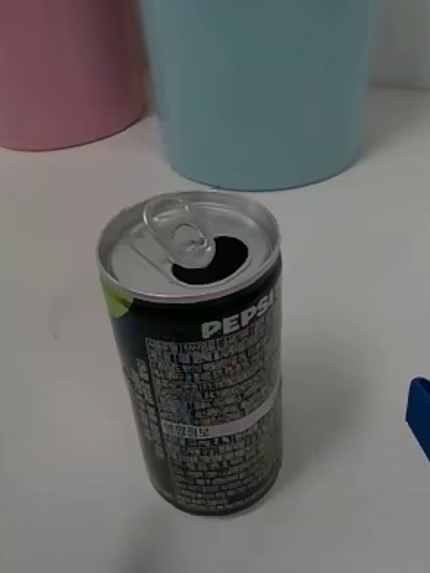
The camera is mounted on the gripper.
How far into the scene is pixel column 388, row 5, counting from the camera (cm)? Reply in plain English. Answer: The range from the camera to pixel column 388, row 5 is 46.0 cm.
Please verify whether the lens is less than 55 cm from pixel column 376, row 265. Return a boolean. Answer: true
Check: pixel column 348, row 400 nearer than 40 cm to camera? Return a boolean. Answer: true
